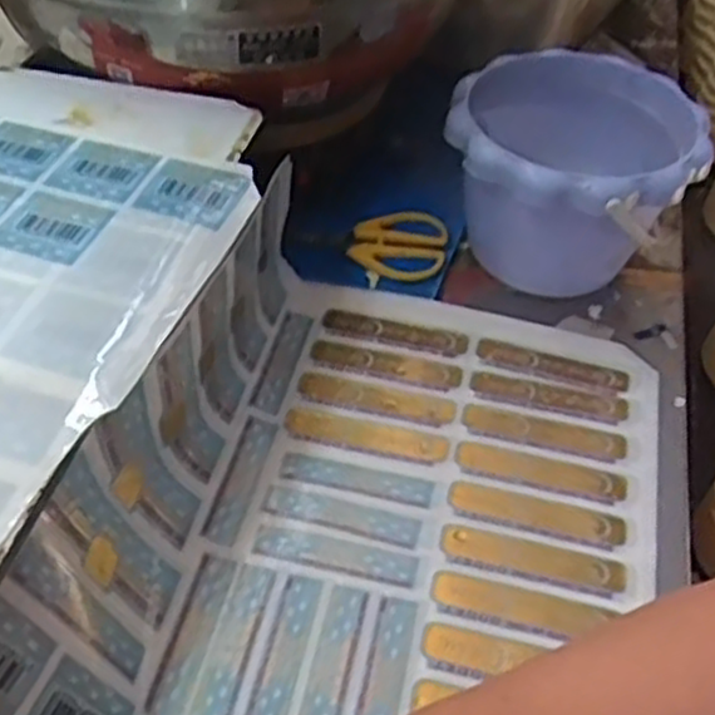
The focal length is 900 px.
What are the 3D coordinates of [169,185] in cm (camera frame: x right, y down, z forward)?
(-9.4, -8.7, 45.2)

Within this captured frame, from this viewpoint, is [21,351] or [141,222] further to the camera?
[141,222]

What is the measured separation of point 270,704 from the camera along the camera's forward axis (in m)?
0.41

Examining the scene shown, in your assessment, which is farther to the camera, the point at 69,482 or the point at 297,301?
the point at 297,301

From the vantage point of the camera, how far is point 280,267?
0.58 m

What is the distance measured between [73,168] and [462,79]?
256mm

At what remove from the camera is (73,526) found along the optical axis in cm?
39.1

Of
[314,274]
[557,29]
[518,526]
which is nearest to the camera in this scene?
[518,526]

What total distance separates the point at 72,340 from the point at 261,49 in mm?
203

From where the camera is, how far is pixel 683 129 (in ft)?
1.91

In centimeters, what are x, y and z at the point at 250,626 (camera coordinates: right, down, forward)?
(-5.2, 13.0, 43.7)

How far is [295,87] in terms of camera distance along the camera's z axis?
522mm

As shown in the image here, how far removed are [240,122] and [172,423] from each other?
0.549ft

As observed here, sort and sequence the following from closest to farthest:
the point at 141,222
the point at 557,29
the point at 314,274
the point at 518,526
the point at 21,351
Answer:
the point at 21,351 → the point at 141,222 → the point at 518,526 → the point at 314,274 → the point at 557,29

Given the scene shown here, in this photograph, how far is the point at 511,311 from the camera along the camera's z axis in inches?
23.30

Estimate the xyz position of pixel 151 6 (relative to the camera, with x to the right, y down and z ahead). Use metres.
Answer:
(-0.109, -0.185, 0.473)

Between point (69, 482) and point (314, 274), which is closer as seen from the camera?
point (69, 482)

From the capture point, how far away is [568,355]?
22.72 inches

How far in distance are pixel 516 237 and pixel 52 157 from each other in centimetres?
28.9

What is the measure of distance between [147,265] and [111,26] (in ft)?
0.51

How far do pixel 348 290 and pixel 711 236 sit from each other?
0.69 m

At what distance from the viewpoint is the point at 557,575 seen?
463 mm

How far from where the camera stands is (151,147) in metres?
0.48
